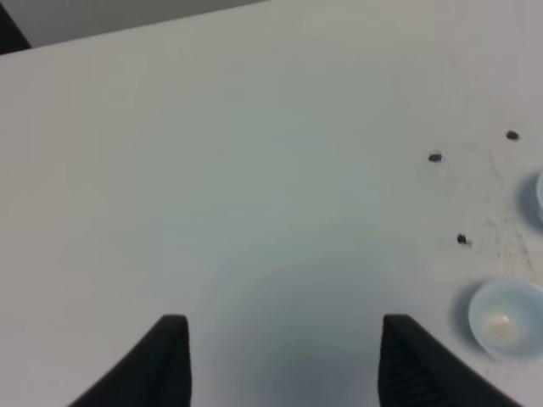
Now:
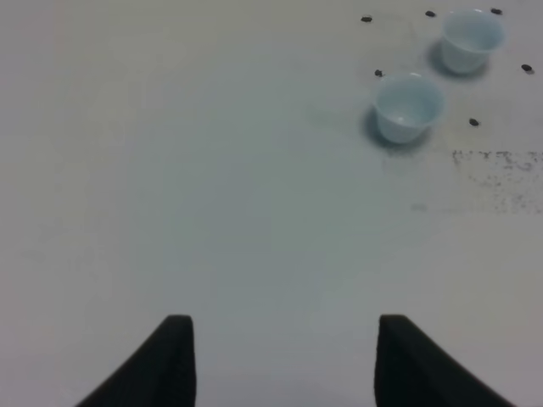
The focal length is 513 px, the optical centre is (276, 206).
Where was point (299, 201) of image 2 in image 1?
out of view
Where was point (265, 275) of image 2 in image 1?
out of view
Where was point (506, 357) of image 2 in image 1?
out of view
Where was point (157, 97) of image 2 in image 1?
[239, 324]
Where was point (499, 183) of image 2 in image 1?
out of view
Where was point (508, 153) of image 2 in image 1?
out of view
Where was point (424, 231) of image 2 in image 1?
out of view
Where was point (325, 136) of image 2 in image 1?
hidden
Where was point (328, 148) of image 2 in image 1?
hidden
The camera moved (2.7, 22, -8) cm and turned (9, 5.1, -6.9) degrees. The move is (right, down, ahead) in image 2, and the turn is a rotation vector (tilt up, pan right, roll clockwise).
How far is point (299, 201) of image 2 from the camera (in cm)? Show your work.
Match in image 1: out of view, so can't triangulate
Estimated depth ≈ 36.4 cm
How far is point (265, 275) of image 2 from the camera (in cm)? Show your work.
Match in image 1: out of view, so can't triangulate
Estimated depth ≈ 33.0 cm
